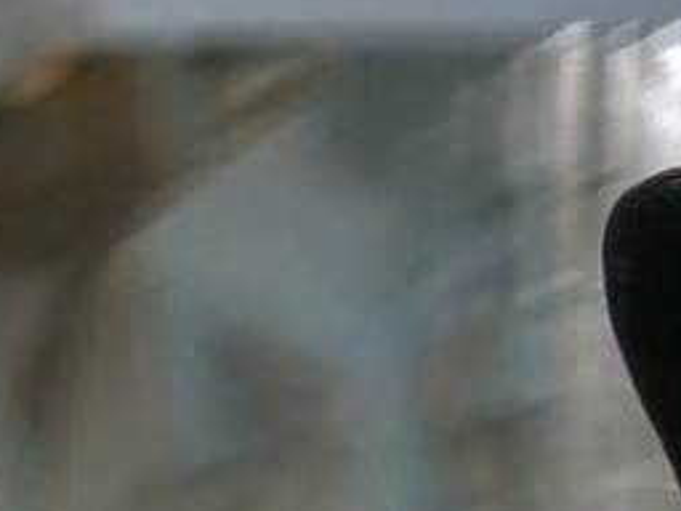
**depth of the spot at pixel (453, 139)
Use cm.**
95.4cm.

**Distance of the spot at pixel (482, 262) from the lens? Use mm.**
972mm.

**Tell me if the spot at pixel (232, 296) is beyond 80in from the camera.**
No.

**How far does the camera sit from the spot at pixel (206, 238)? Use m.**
0.891m.

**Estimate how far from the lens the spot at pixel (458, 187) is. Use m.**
0.957m.

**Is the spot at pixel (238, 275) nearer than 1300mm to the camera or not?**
Yes.

